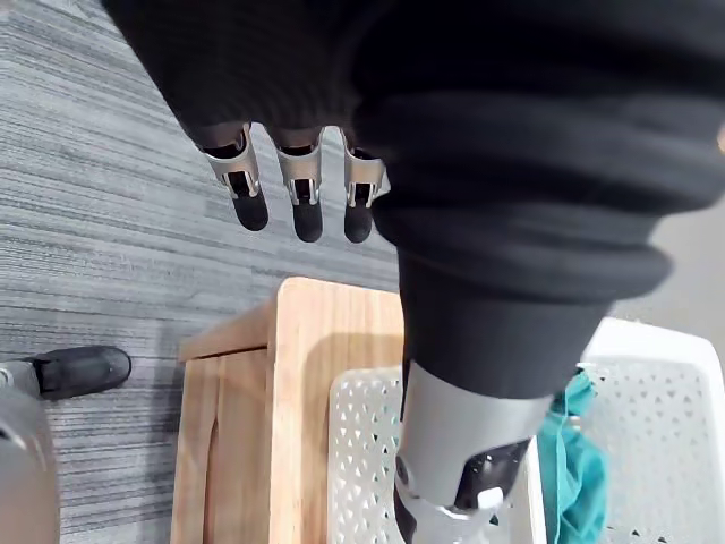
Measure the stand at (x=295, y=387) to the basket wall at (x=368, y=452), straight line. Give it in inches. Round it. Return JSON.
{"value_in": 3}
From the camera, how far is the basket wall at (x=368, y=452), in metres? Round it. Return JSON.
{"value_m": 0.19}
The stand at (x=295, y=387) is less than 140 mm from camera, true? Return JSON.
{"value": false}
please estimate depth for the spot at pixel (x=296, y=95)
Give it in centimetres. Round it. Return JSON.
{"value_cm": 7}
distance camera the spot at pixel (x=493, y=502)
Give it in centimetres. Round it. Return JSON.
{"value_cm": 7}
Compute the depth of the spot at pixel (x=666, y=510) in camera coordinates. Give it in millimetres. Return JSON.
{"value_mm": 269}
